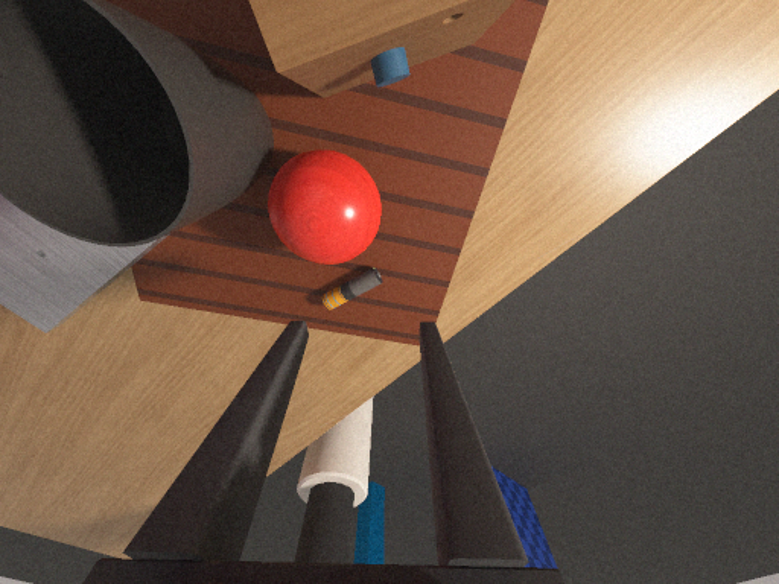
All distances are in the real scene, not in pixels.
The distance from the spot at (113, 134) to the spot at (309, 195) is 11.3 centimeters.
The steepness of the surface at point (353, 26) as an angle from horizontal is 0°.
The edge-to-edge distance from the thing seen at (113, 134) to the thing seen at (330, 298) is 9.2 centimeters.
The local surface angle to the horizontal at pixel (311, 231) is 8°.
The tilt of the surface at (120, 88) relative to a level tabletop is 84°.
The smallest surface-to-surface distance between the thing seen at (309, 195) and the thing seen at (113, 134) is 1.0 centimeters.
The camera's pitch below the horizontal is 61°.
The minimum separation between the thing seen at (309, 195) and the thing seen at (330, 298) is 2.9 centimeters.
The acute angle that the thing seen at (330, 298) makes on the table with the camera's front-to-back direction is 60°.
